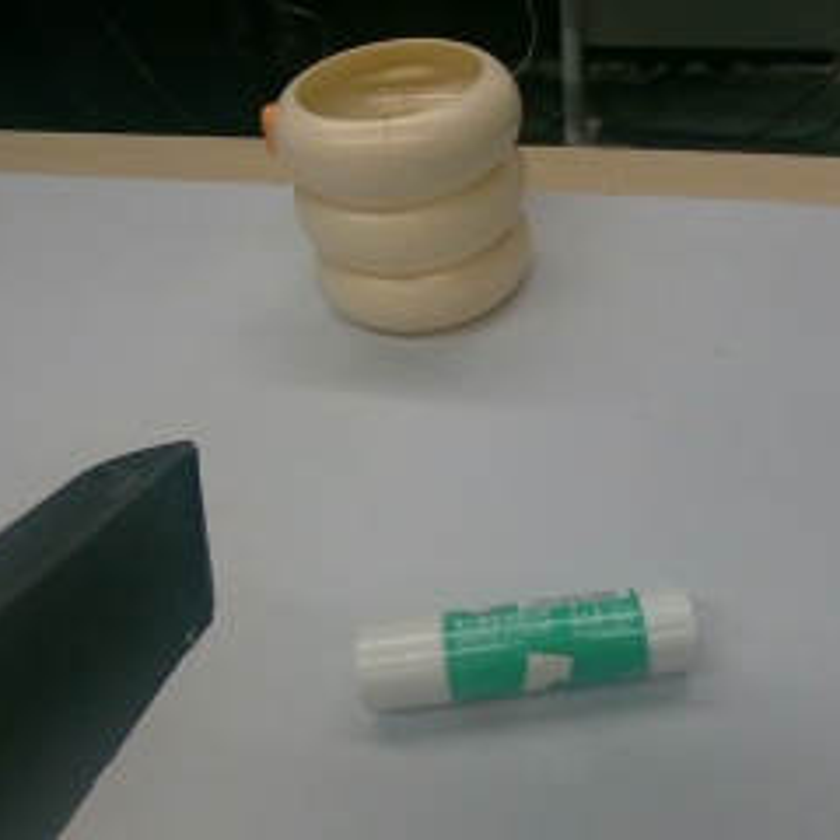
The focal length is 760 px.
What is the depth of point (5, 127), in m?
1.40
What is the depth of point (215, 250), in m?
0.41
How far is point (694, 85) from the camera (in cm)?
193.1
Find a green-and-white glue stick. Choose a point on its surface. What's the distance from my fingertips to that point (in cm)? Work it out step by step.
Where the fingertips would meet: pixel (563, 463), depth ≈ 11.2 cm
Green-and-white glue stick: pixel (523, 642), depth ≈ 21.1 cm
Forward = object depth − fingertip depth = 21.1 − 11.2 = 9.9 cm
Right of the fingertips ≈ -0.3 cm
Down from the fingertips ≈ 5.5 cm
Straight-line distance = √(forward² + right² + down²) = √(9.9² + (-0.3)² + 5.5²) = 11.3 cm
